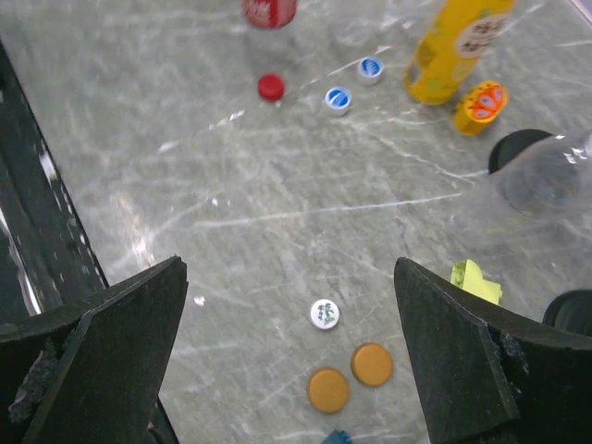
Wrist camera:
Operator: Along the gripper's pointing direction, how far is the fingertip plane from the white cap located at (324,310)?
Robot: 8.3 centimeters
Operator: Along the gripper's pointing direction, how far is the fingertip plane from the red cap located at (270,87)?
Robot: 31.4 centimeters
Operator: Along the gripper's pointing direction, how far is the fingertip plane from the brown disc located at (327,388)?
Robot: 1.6 centimeters
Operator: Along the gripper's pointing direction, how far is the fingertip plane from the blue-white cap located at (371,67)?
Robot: 34.9 centimeters
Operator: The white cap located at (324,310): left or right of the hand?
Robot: Right
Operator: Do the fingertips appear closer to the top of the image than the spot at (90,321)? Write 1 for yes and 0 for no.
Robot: 1
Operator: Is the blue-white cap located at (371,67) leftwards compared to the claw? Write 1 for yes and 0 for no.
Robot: 0
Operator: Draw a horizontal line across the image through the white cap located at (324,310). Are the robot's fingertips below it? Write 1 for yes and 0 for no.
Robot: 0
